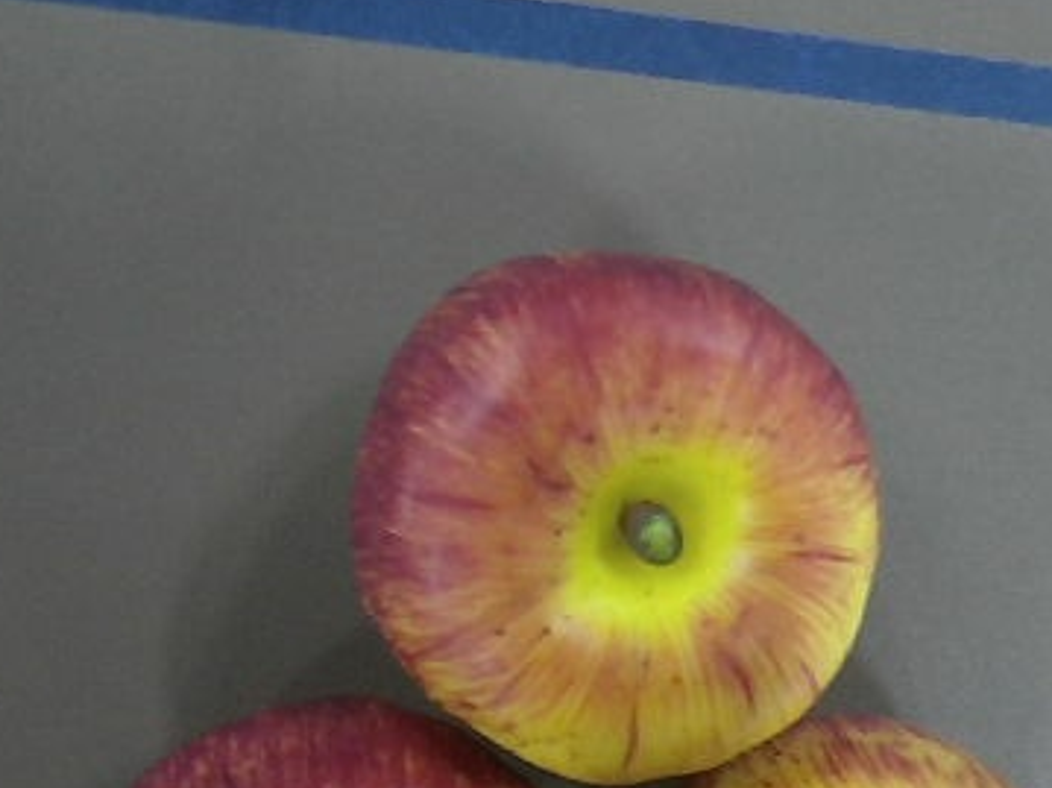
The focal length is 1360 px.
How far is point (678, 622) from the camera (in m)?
0.165
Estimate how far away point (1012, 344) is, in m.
0.231
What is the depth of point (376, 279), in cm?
21.4
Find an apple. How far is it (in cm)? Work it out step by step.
Location: (616, 493)
Edge pixels: (615, 253), (615, 783)
Size in pixels = 783 - 253 = 530 px
Real size ≈ 6.6 cm
Distance from the camera = focal length * real size / size in pixels = 1360 * 6.6 / 530 = 16.9 cm
